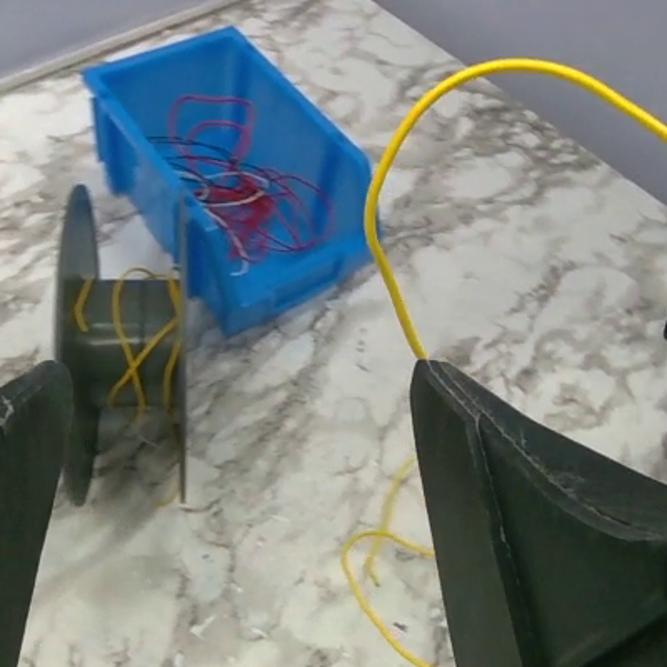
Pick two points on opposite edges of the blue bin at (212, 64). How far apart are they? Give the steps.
Physical size ~ 25.3 cm
Opposite edges: (146, 52), (324, 287)
Size in the image = sqrt((324 - 146)**2 + (287 - 52)**2) = 295 px
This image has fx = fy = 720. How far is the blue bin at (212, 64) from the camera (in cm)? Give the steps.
Depth = focal length * physical size / size in the image = 720 * 25.3 / 295 = 61.7 cm
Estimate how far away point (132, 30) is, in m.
0.827
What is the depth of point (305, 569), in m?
0.485
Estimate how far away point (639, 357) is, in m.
0.623
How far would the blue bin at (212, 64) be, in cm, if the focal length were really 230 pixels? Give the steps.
Depth = focal length * physical size / size in the image = 230 * 25.3 / 295 = 19.7 cm
